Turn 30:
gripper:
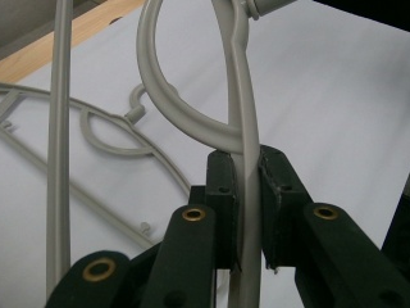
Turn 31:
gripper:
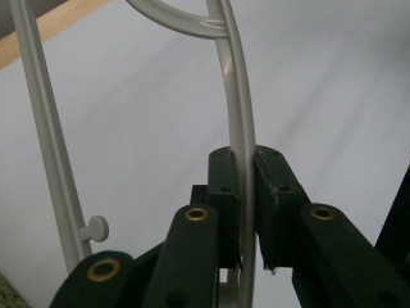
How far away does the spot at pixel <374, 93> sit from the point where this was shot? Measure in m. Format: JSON {"value_m": 0.342}
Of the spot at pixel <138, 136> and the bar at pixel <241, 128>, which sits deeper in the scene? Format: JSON {"value": "spot at pixel <138, 136>"}
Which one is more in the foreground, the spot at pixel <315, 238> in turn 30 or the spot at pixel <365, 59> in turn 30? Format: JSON {"value": "spot at pixel <315, 238> in turn 30"}
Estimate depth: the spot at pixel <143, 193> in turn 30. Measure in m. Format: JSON {"value_m": 0.305}
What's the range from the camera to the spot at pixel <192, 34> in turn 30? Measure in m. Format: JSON {"value_m": 0.458}
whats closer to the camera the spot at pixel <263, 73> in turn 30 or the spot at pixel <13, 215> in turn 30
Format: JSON {"value": "spot at pixel <13, 215> in turn 30"}
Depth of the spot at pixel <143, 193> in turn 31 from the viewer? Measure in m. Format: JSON {"value_m": 0.287}
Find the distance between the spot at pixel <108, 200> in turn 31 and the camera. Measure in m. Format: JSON {"value_m": 0.284}
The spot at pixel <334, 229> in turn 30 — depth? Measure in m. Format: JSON {"value_m": 0.064}
